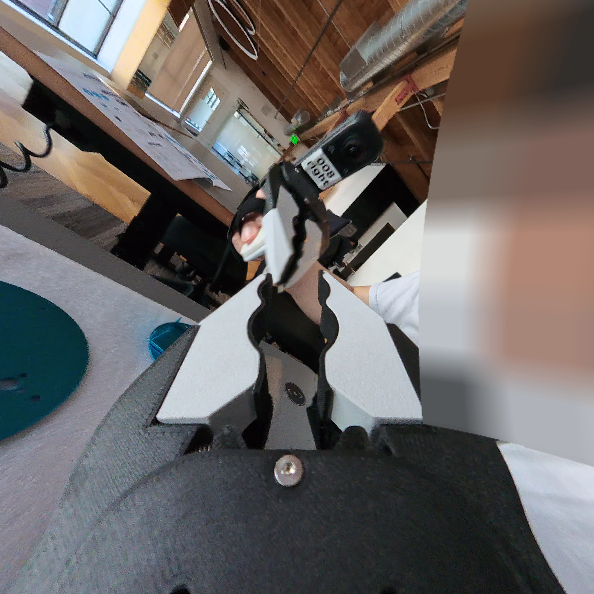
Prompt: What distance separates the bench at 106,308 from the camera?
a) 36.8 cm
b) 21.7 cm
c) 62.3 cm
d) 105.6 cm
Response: b

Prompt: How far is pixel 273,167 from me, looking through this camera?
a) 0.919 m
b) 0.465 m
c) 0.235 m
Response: c

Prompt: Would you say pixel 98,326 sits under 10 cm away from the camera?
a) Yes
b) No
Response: b

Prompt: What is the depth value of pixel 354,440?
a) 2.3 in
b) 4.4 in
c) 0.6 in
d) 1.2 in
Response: a

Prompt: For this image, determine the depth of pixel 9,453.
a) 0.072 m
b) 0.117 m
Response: b

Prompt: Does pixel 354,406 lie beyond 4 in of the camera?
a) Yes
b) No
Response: b

